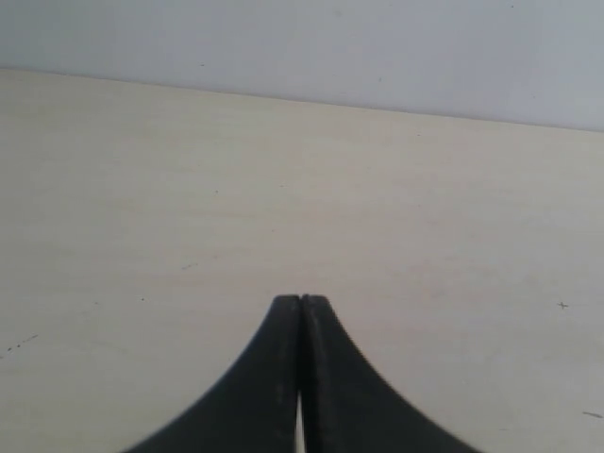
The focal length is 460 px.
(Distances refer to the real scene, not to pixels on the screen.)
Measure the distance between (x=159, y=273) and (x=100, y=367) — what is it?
0.286 feet

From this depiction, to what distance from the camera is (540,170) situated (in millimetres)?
604

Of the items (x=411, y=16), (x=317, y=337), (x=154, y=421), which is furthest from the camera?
(x=411, y=16)

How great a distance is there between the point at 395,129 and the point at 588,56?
0.289 metres

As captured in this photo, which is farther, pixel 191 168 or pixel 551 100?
pixel 551 100

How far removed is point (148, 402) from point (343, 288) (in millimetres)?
168

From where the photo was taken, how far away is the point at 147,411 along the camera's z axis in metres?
0.273

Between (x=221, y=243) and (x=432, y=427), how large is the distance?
1.140ft

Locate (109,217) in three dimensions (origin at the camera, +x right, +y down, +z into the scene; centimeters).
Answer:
(-16.7, 1.1, 40.8)

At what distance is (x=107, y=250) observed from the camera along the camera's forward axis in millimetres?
375

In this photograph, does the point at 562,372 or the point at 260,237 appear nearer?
the point at 562,372

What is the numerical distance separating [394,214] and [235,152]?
193mm

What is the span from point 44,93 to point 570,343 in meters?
0.618

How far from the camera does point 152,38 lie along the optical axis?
597 millimetres

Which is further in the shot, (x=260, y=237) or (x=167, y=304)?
(x=260, y=237)

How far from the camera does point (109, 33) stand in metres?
0.590

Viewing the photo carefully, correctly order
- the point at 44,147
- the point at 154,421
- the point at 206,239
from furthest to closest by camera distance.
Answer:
the point at 44,147
the point at 206,239
the point at 154,421

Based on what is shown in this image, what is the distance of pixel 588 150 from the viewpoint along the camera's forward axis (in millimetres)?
679

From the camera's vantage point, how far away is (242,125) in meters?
0.589

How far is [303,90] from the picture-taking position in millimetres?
658

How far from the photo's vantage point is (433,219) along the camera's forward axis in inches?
18.84

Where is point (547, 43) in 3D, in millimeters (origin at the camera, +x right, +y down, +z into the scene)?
(336, -220, 638)

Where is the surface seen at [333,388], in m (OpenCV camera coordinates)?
(0.005, 0.030, 0.075)
